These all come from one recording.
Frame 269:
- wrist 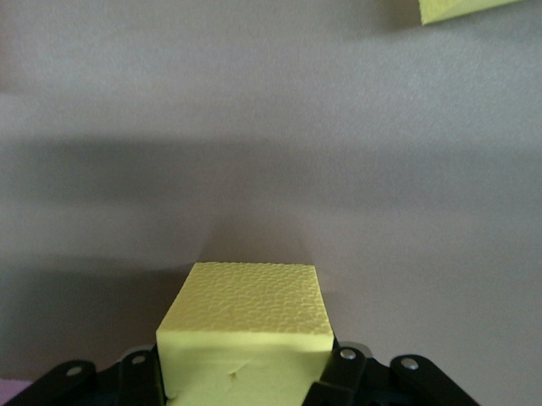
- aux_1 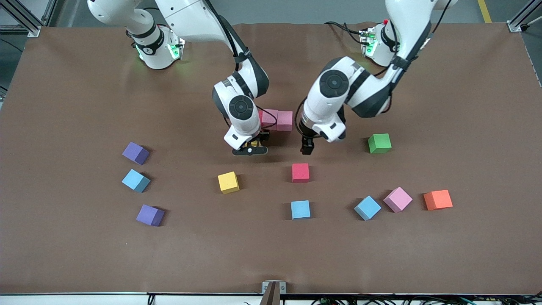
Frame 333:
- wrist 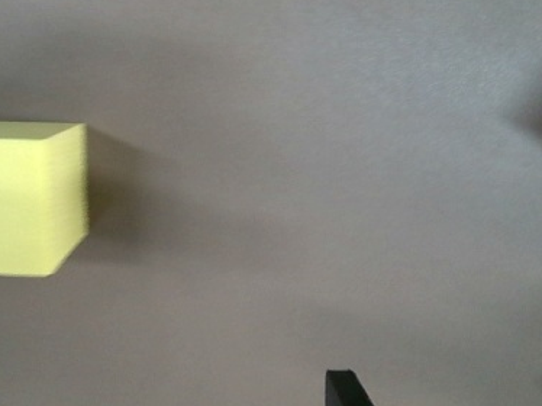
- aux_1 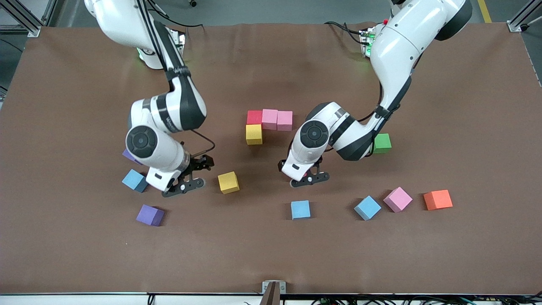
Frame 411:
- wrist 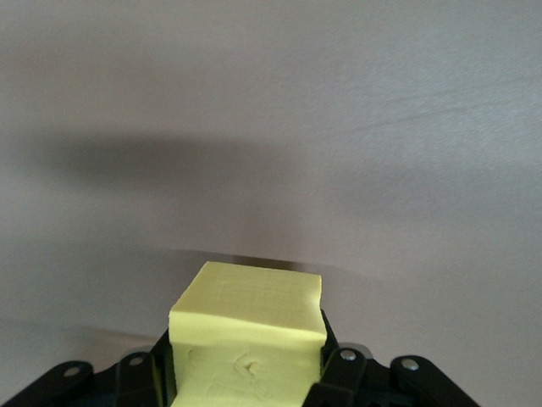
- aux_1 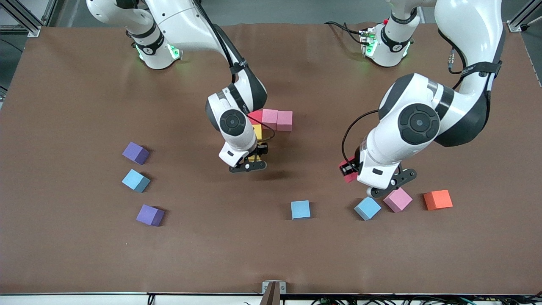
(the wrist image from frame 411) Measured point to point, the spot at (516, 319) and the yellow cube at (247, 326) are 177 millimetres apart.
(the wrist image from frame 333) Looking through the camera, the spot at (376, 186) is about 292 millimetres away.
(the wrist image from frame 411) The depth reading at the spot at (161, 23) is 177 millimetres.
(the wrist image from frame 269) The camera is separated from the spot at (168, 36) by 142 millimetres.
